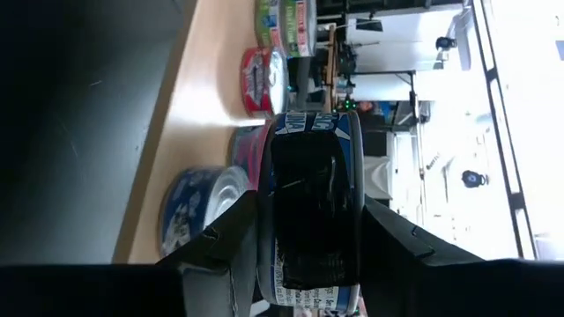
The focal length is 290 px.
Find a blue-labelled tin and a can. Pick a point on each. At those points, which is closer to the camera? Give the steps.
Blue-labelled tin: pixel (336, 298), depth ≈ 9.1 cm
Can: pixel (206, 188), depth ≈ 18.6 cm
Comparison: 9.1 < 18.6
Closer to the camera: blue-labelled tin
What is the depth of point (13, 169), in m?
0.230
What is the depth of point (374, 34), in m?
4.297
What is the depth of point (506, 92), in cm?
253.0
